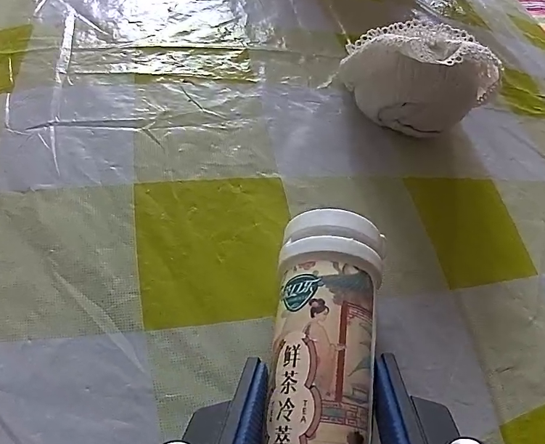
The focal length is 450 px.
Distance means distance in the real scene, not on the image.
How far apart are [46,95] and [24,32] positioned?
0.192ft

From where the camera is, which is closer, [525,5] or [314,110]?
[314,110]

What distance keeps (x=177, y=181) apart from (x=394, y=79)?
97 mm

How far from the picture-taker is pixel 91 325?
126 millimetres

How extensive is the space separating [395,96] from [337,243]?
9.1 cm

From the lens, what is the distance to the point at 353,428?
92mm

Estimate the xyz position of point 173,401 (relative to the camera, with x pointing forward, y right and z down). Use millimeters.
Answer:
(119, -30, 51)

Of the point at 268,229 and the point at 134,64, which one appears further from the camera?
the point at 134,64

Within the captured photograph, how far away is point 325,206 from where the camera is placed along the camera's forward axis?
0.172 meters

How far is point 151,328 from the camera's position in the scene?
5.11 inches

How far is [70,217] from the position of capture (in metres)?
0.144

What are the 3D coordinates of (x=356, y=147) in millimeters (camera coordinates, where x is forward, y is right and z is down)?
(195, 37, -33)

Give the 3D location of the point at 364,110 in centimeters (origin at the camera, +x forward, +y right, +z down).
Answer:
(20.2, 4.2, -5.3)

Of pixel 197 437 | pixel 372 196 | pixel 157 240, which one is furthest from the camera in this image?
pixel 372 196

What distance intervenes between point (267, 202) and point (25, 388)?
106mm

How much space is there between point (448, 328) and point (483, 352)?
0.018 m

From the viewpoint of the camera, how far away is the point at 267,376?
0.366 feet

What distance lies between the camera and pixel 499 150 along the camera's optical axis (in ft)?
0.741

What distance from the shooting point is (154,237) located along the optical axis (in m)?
0.147

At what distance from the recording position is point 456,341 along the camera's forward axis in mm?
151

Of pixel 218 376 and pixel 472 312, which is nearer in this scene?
pixel 218 376

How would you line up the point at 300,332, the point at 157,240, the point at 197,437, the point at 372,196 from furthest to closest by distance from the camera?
the point at 372,196 → the point at 157,240 → the point at 300,332 → the point at 197,437

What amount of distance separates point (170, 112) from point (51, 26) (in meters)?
0.096
